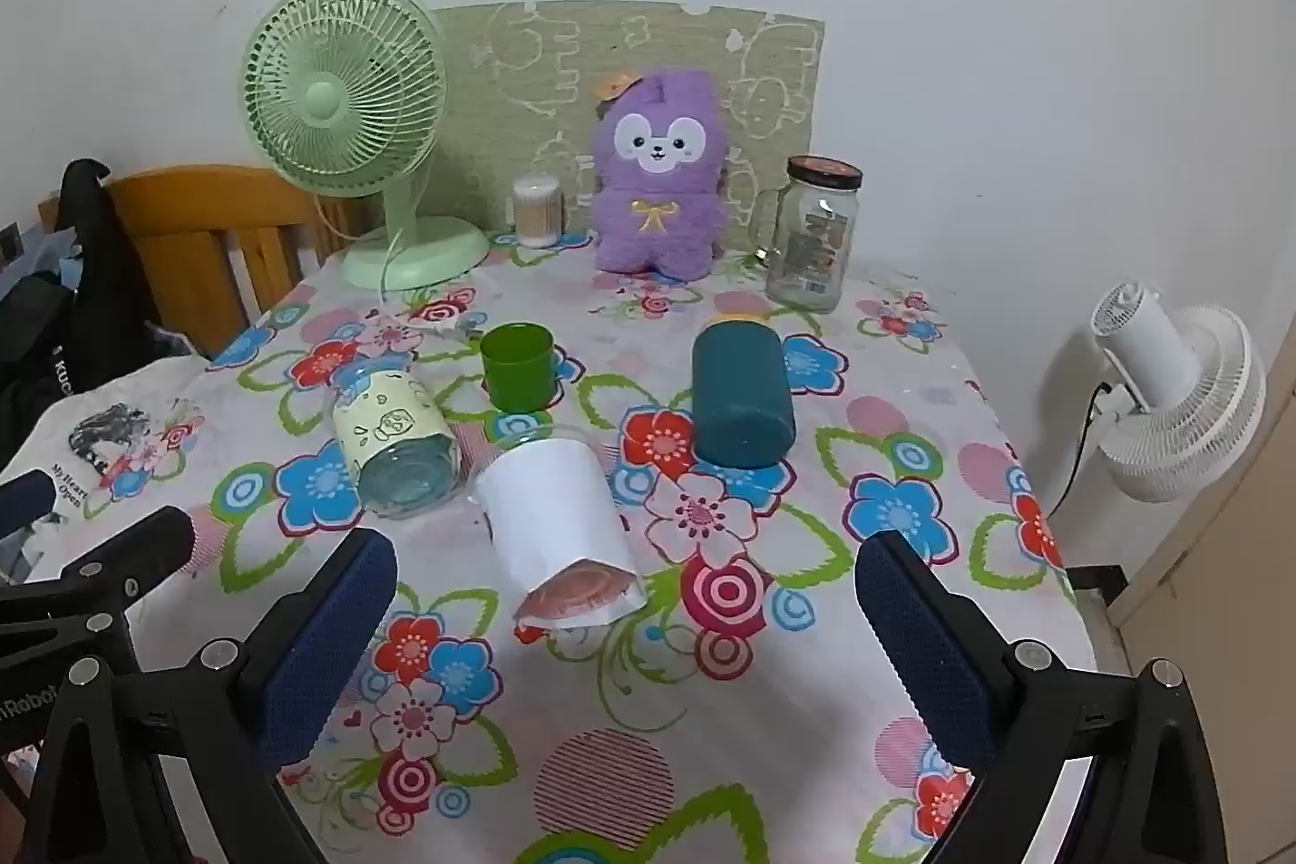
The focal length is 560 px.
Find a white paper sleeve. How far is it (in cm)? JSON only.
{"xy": [559, 529], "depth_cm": 23.2}
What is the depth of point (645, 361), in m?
0.45
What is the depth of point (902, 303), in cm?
55.7
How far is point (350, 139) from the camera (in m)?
0.42
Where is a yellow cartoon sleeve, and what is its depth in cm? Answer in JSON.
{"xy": [394, 443], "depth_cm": 27.9}
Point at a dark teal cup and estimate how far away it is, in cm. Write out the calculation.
Location: (738, 398)
Edge pixels: (692, 398), (790, 391)
Span in the image = √((790 - 692)² + (398 - 391)²) = 98 px
Real span ≈ 6.3 cm
Depth = focal length · real span / span in the image = 560 · 6.3 / 98 = 36.0 cm
